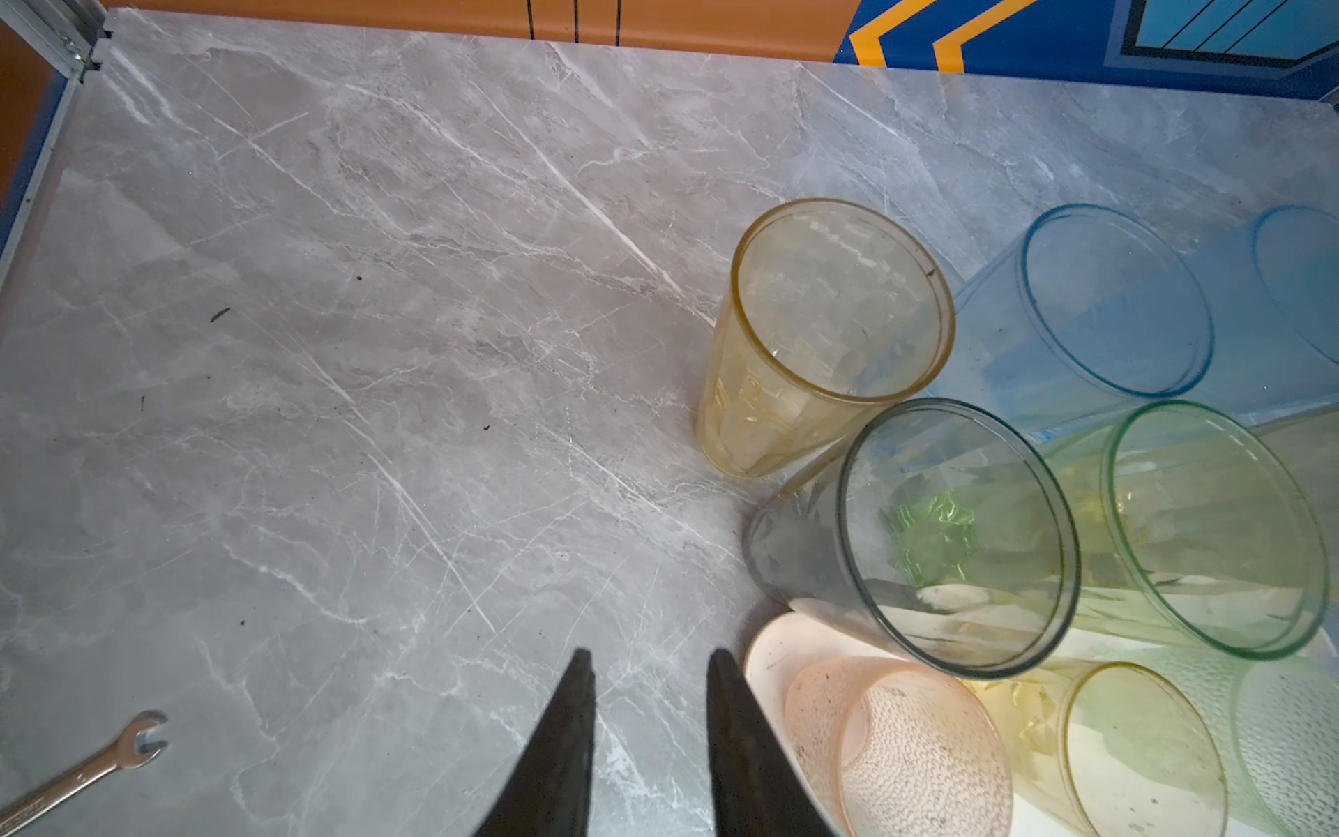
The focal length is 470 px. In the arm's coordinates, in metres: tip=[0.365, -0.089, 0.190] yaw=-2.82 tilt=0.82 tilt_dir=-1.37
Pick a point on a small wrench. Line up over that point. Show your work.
Small wrench: pixel (127, 754)
Going straight down, the gripper lands at: (608, 625)
Offset right in the picture ≈ -0.221 m
Offset up in the picture ≈ -0.047 m
Picture right, in the arm's axes = (cos(yaw), sin(yaw)) = (cos(-2.82), sin(-2.82)) = (-0.949, -0.316)
Picture up, in the arm's axes = (-sin(yaw), cos(yaw)) = (0.316, -0.949)
Move = offset right × picture right + offset up × picture up = -0.221 × (-0.949, -0.316) + (-0.047) × (0.316, -0.949) = (0.195, 0.114) m
Target = tip + move = (0.365, -0.089) + (0.195, 0.114) = (0.560, 0.025) m
Length of the move = √(0.195² + 0.114²) = 0.226 m
Already lined up (within 0.02 m)? 0.226 ≥ 0.02, so no
